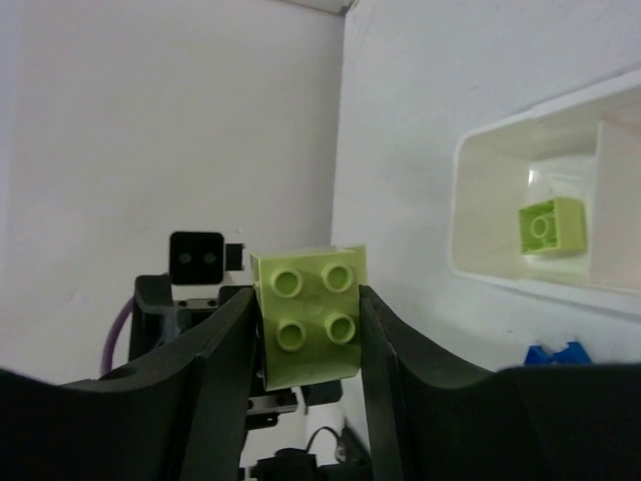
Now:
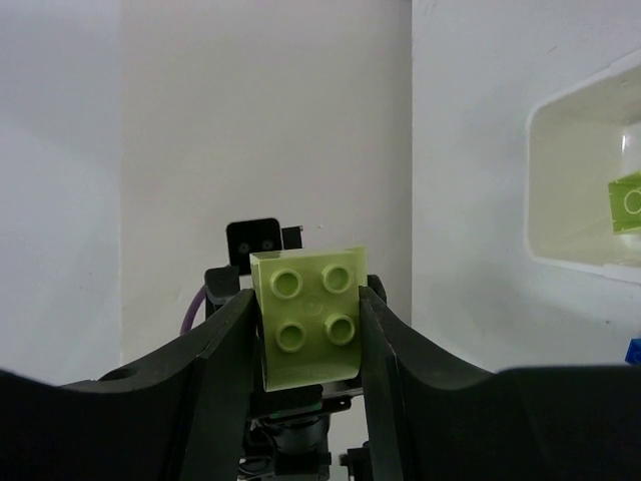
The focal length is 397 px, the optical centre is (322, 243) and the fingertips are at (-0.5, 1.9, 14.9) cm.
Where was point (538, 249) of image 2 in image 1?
[459, 264]
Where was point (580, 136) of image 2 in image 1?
[498, 167]
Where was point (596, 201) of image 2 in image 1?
[506, 226]
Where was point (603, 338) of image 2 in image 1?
[504, 346]
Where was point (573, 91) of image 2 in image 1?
[500, 127]
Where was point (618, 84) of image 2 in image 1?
[535, 125]
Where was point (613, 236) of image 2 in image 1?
[519, 256]
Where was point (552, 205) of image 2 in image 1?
[473, 226]
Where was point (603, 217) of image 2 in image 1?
[511, 241]
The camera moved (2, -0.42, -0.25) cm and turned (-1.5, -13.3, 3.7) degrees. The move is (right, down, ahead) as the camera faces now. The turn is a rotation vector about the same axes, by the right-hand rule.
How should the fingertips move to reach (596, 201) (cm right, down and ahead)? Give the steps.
Match in image 1: (506, 226)
Lens distortion: small
With the camera's turn undone = (506, 226) rotated by (1.5, 13.3, -3.7) degrees = (632, 195)
Disparity in x = 632 - 596 = 36 px
Pixels from centre = 632 - 322 = 310 px
Depth = (focal length * move right - pixels from centre * move ahead) / disparity = (397 * 2 - 310 * (-0.25)) / 36 = (794 - (-77.5)) / 36 = 871.5 / 36 = 24.2 cm
Right of the camera ≈ 16.9 cm
Down from the camera ≈ -2.6 cm
From the fingertips = (right, down, depth) - fingertips = (16.9, -2.6, 24.2) - (-0.5, 1.9, 14.9) = (17.4, -4.5, 9.3) cm
Between the fingers? no
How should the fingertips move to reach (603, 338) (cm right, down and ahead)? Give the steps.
Match in image 1: (504, 346)
Lens distortion: small
With the camera's turn undone = (504, 346) rotated by (1.5, 13.3, -3.7) degrees = (637, 333)
Disparity in x = 637 - 603 = 34 px
Pixels from centre = 637 - 322 = 315 px
Depth = (focal length * move right - pixels from centre * move ahead) / disparity = (397 * 2 - 315 * (-0.25)) / 34 = (794 - (-78.75)) / 34 = 872.75 / 34 = 25.7 cm
Right of the camera ≈ 18.5 cm
Down from the camera ≈ 6.2 cm
From the fingertips = (right, down, depth) - fingertips = (18.5, 6.2, 25.7) - (-0.5, 1.9, 14.9) = (19.0, 4.3, 10.8) cm
Between the fingers? no
